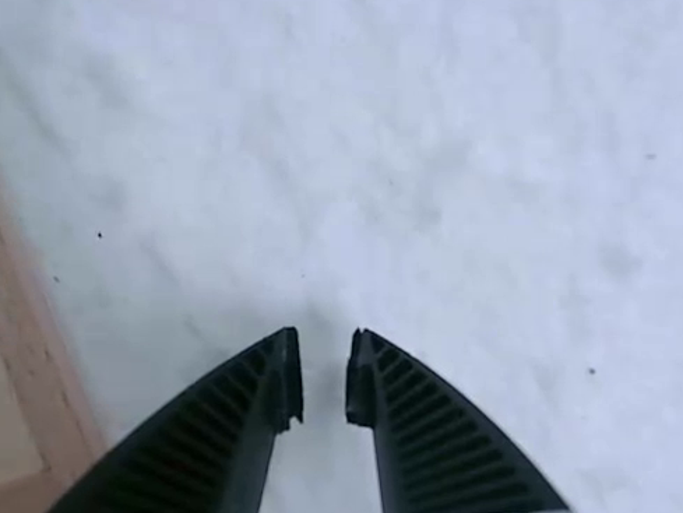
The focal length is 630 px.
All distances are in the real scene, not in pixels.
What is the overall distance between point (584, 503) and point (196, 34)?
0.135 metres

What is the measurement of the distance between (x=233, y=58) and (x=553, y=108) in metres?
0.071

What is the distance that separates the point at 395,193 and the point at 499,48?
3.9cm

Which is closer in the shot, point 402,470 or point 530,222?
point 402,470

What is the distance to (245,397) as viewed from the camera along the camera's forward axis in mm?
109

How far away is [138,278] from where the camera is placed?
141 mm

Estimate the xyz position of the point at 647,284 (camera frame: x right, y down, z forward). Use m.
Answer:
(0.067, 0.006, 0.138)

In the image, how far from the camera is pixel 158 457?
0.303 ft

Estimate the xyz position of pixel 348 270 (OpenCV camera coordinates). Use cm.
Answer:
(0.2, 0.3, 14.0)

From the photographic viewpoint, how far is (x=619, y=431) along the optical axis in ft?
0.455

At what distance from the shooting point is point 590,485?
5.47 inches

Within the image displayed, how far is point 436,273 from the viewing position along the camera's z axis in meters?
0.140

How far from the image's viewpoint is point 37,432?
0.437 ft

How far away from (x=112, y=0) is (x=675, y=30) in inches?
4.84

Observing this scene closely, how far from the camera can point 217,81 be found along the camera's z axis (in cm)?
14.1

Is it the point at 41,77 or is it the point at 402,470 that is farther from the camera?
the point at 41,77

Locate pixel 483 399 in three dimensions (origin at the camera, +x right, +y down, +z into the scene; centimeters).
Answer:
(3.2, 3.2, 14.0)

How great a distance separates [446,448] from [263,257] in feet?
0.204

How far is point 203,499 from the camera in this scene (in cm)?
8.5

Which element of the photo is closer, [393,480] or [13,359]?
[393,480]

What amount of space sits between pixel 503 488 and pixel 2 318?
0.346 ft
